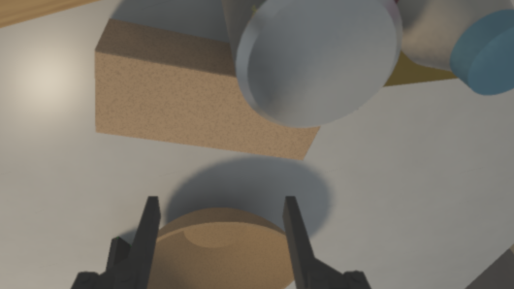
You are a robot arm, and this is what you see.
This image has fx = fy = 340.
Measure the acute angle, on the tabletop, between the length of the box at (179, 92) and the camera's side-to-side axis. approx. 17 degrees
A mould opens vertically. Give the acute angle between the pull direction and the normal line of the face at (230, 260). approx. 40 degrees
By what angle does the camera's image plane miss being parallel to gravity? approx. 49 degrees
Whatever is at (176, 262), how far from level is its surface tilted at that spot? approx. 43 degrees
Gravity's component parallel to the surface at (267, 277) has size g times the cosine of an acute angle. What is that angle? approx. 35 degrees
